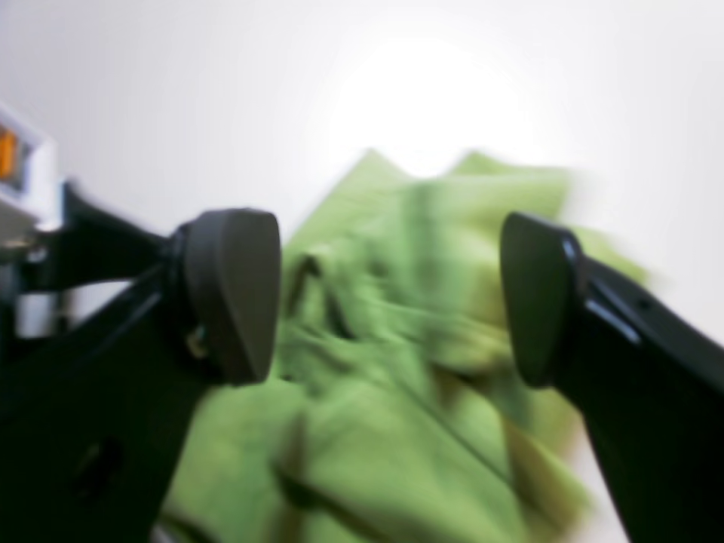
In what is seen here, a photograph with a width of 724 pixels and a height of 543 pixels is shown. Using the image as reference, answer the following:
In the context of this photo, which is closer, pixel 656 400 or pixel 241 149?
pixel 656 400

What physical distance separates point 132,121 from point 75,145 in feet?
0.129

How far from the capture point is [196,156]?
268mm

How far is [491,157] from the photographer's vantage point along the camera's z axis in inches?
9.56

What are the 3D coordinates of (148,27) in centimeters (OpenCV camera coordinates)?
(-15.5, -17.8, 31.0)

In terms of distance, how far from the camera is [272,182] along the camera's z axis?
0.838 feet

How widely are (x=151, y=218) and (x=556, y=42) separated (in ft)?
0.920

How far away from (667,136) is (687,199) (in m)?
0.042

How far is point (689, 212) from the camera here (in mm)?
217

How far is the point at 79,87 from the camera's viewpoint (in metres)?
0.299

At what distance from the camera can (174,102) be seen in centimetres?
28.4

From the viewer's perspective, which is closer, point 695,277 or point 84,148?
point 695,277

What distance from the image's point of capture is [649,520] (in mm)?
60

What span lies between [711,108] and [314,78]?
0.248 metres

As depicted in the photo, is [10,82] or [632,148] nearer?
[632,148]

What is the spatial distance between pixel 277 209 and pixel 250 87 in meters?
0.094

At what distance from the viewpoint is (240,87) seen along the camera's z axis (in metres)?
0.282

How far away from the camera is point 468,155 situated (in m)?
0.245

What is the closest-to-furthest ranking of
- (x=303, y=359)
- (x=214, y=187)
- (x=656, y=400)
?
1. (x=656, y=400)
2. (x=303, y=359)
3. (x=214, y=187)

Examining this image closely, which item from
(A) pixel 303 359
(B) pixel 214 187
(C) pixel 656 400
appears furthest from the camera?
(B) pixel 214 187

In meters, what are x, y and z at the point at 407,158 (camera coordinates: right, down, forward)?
(0.028, -0.068, 0.249)

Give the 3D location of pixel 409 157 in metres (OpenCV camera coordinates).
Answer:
(0.029, -0.069, 0.250)

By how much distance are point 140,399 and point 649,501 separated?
0.269ft
